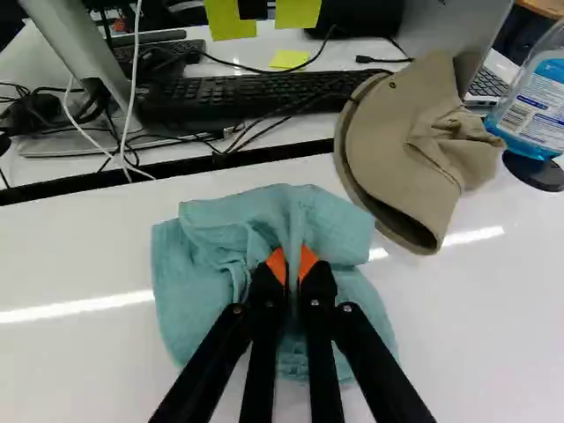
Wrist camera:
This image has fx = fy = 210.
Q: So which is further, the tan hat at <401, 151> or the green towel at <190, 264>?
A: The tan hat
Q: Ranking the point at <194, 382> and the point at <108, 406> by distance from the camera, which comes out farther?
A: The point at <108, 406>
Q: Less than 44 centimeters from the camera: is that where the keyboard at <251, 93> is? Write 1 for yes and 0 for no.
A: 1
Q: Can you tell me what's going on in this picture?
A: A black gripper with orange tips is pinching a teal cloth on a shiny white table, with computer gear and other items behind it.
Q: How far from the camera would you say the point at <215, 58> is?
A: Approximately 46.5 centimeters
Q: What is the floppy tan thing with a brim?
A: A fabric hat
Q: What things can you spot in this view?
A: I can see a teal cloth, a tan hat, keyboards, cables, yellow sticky notes, a bottle of blue liquid and a black gripper with orange tips.
